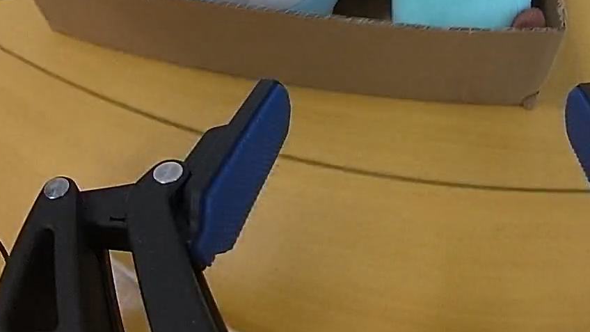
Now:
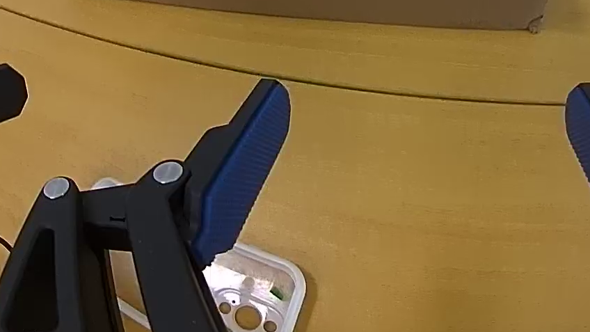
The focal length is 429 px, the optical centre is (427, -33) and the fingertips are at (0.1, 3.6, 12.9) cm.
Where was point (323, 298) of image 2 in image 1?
out of view
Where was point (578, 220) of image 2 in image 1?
[559, 314]
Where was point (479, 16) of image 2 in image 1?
[470, 93]
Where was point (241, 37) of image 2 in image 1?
[216, 100]
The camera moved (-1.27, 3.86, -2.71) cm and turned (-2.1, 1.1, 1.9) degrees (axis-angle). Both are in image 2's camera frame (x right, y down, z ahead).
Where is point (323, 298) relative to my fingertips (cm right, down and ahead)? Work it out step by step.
In image 1: out of view, so can't triangulate
Depth by eye ≈ 17.0 cm
Right of the camera ≈ -5.4 cm
Down from the camera ≈ 17.3 cm
Offset = (right, down, depth) − fingertips = (-5.4, 17.3, 17.0) − (0.1, 3.6, 12.9) = (-5.5, 13.7, 4.1) cm
If I closed now, would that point be between the fingertips? no
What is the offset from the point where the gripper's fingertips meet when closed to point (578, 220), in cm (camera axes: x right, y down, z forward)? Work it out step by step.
In image 1: (559, 314)
Lens distortion: too large to triangulate
Depth by eye ≈ 21.3 cm
Right of the camera ≈ 9.1 cm
Down from the camera ≈ 15.1 cm
Offset = (right, down, depth) − fingertips = (9.1, 15.1, 21.3) − (0.1, 3.6, 12.9) = (9.0, 11.5, 8.4) cm
If I closed now, would that point be between the fingertips? no
